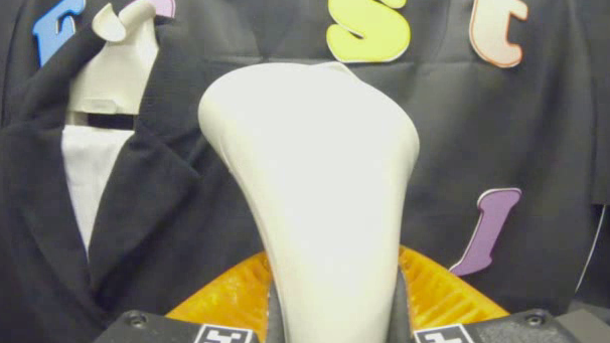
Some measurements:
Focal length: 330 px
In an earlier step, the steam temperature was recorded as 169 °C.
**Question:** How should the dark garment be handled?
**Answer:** Gently, avoiding creases and snags

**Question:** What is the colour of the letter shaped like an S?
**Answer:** Yellow

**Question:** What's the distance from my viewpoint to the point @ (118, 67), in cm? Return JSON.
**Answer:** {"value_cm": 27.6}

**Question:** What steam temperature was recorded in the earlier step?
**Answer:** 169 °C

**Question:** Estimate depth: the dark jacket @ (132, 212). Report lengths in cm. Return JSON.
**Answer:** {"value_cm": 26.1}

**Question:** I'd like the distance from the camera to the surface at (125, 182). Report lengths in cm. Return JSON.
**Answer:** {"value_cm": 26.0}

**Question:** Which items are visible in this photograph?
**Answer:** Dark garment, smooth white object, coloured letter shapes, gripper

